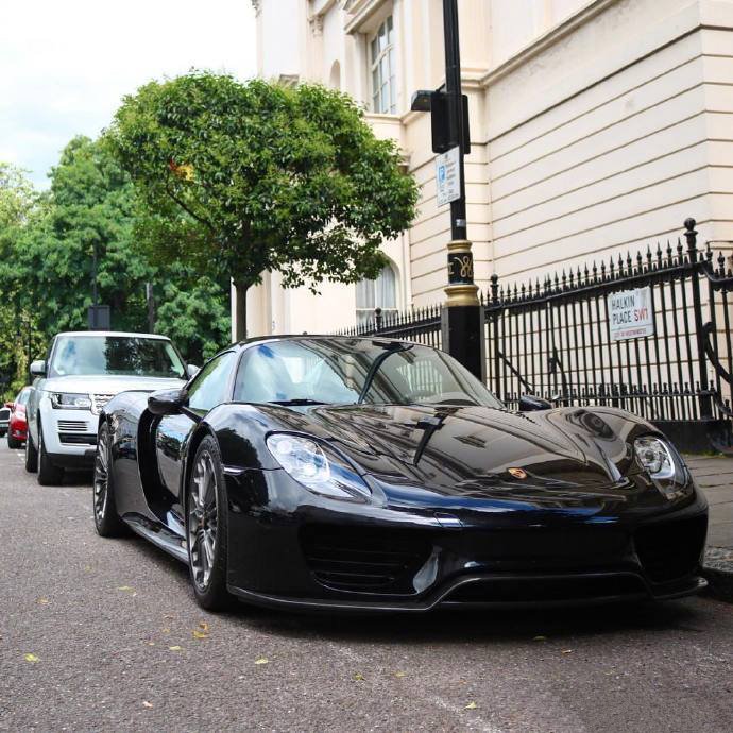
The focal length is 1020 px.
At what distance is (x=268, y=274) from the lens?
31594 millimetres

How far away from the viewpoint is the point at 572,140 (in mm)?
18000

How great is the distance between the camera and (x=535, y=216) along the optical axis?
19359 mm

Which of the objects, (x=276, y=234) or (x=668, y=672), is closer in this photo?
(x=668, y=672)

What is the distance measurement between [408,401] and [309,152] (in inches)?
523

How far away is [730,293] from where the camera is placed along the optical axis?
12.3 metres

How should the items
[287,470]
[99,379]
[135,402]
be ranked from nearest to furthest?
[287,470], [135,402], [99,379]

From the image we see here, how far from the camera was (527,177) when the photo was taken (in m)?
19.7

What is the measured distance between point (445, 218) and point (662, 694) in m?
19.6

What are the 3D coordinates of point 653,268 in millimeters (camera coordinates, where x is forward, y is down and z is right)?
(10719, -1032, 3018)

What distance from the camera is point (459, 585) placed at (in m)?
3.54

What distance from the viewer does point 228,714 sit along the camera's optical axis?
117 inches

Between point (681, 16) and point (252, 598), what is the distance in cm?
1356

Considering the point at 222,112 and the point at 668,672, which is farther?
the point at 222,112

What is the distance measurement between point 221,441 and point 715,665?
6.93ft

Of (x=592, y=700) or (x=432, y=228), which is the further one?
(x=432, y=228)

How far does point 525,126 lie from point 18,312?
35.6 metres

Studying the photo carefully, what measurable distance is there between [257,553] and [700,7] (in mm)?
13246

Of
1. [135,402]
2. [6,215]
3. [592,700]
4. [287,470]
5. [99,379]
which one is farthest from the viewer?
[6,215]

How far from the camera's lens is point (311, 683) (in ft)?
10.7

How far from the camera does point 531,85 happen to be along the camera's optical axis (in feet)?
64.3

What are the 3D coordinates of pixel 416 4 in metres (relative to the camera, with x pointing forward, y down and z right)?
(23.11, -8.19, 1.14)

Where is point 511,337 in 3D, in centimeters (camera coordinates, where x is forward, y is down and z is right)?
(1315, -38, 187)
